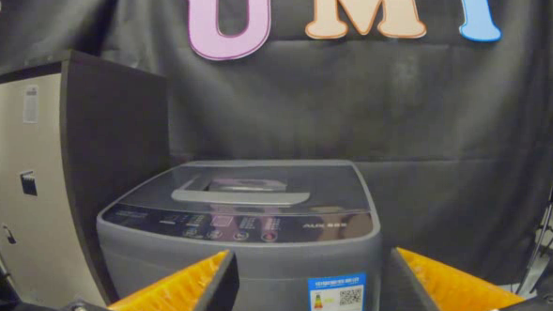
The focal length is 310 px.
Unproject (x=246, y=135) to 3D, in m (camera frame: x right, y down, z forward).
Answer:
(-0.036, -0.027, 0.368)

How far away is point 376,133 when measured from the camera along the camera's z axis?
1.112 feet

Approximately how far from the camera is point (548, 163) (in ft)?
1.097

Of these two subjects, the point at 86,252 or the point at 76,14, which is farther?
the point at 76,14

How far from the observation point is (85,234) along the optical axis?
0.169m

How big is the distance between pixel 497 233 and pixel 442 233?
0.345 ft

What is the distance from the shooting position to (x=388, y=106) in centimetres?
33.0

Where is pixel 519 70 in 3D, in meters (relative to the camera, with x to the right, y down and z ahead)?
(0.317, -0.122, 0.297)

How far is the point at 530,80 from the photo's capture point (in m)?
0.299

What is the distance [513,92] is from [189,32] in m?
0.433

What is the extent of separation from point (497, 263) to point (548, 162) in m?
0.203

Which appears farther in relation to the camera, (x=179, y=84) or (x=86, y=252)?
(x=179, y=84)

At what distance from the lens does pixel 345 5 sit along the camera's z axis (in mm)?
306

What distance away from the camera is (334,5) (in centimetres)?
30.9

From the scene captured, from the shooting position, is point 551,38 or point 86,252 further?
point 551,38

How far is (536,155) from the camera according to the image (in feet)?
1.073

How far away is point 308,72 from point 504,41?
0.876ft
